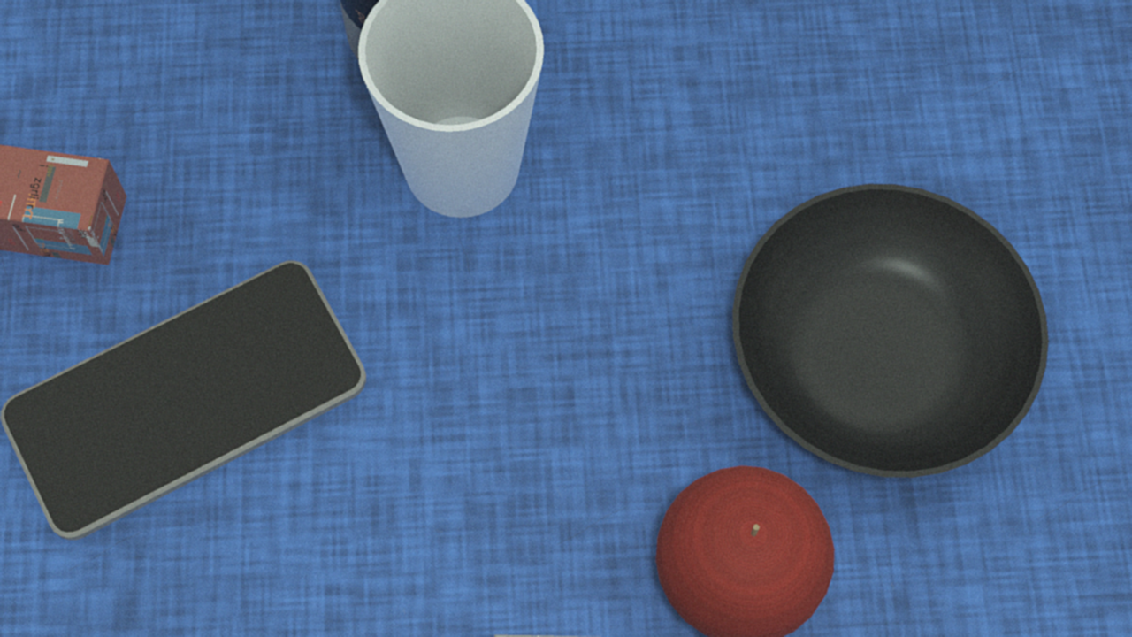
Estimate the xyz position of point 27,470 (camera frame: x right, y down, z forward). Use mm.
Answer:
(-250, 70, 827)

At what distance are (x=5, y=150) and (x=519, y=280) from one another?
25.4cm

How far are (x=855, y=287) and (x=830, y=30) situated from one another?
0.484 feet

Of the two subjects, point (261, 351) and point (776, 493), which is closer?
point (776, 493)

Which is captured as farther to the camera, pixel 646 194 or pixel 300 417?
pixel 646 194

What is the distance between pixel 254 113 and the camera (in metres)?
0.91

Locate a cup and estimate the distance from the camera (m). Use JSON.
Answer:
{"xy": [454, 86], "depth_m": 0.880}

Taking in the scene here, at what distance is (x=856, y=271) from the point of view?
2.864 feet

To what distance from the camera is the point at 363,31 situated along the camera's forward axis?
0.79 m

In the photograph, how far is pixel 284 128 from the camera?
2.965 ft

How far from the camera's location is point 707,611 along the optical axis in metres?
0.76

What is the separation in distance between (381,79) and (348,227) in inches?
3.61

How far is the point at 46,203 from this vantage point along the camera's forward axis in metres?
0.84

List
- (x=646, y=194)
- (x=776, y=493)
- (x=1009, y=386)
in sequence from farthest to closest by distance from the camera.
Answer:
(x=646, y=194), (x=1009, y=386), (x=776, y=493)

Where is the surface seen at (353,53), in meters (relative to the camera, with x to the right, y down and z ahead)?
(-0.110, -0.137, 0.921)

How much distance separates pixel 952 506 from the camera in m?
0.83

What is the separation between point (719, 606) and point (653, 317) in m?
0.17

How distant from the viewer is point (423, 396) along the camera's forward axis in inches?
33.51
